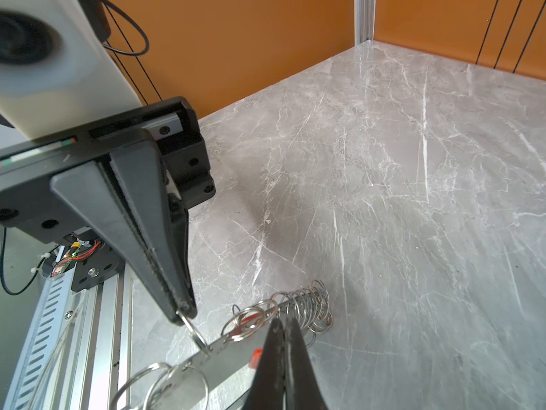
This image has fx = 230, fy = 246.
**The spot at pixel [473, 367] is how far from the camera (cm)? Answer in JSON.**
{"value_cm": 17.8}

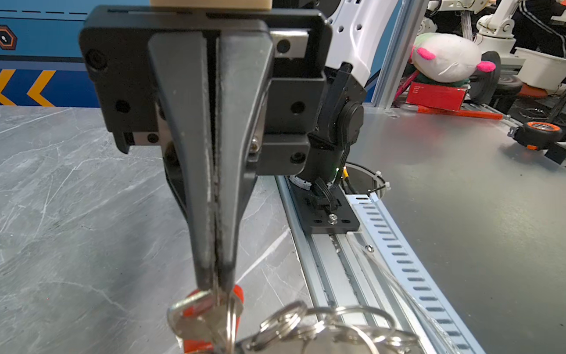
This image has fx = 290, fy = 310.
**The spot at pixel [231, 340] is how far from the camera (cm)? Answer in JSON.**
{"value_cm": 8.6}

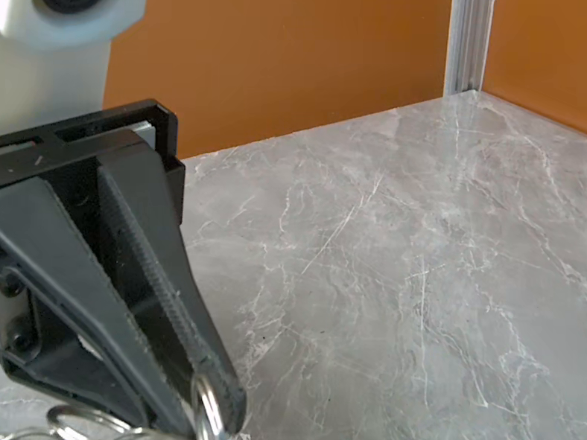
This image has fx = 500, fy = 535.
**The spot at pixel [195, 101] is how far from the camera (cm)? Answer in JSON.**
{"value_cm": 67.8}

